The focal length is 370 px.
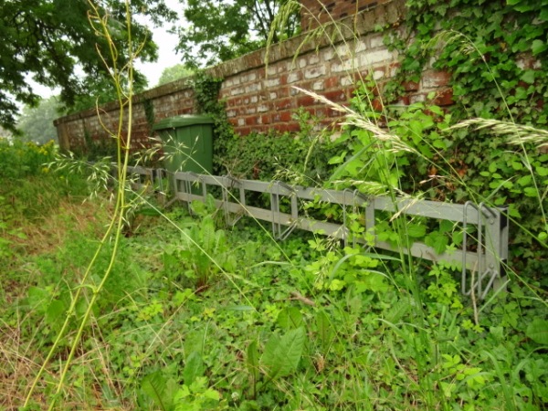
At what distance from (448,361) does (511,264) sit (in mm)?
1012

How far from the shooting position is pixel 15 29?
646 cm

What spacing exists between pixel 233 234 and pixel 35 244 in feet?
6.08

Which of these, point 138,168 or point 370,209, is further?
point 138,168

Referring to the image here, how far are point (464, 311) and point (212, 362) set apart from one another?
52.9 inches

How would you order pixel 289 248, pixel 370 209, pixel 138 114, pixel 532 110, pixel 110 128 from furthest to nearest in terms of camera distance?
pixel 110 128 → pixel 138 114 → pixel 289 248 → pixel 370 209 → pixel 532 110

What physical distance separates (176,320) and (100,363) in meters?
0.48

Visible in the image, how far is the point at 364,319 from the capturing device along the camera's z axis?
79.4 inches

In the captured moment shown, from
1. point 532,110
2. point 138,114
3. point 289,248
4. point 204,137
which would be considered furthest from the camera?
point 138,114

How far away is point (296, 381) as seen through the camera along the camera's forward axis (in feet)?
5.35

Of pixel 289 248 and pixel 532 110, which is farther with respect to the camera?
pixel 289 248

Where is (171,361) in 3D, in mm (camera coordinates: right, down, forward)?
(-512, 775, 1854)

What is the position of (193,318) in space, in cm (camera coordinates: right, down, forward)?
(-47, 65, 216)

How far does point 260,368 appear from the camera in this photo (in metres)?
1.64

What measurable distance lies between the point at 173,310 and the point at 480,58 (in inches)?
97.0

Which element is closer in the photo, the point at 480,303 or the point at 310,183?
the point at 480,303

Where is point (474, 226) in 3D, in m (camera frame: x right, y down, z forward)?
(1.20, 0.13, 2.23)

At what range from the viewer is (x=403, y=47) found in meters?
2.69

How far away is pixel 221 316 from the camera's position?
2.18 meters

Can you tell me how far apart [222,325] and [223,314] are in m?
0.13

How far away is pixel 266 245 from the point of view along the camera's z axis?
10.8 feet

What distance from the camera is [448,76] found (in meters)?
2.48

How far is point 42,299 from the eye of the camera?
87.1 inches
